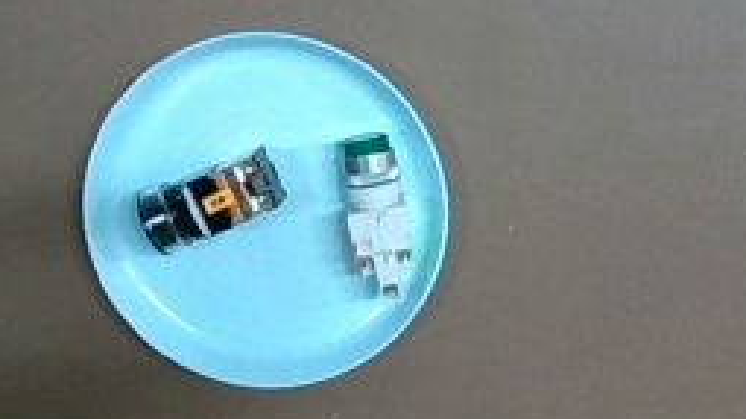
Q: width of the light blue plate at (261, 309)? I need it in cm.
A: 18.5 cm.
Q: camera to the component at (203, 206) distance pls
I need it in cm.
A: 55.5 cm.
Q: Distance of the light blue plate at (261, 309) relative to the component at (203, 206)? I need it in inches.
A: 2.9 in.
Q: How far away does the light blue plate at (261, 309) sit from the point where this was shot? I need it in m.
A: 0.599 m.
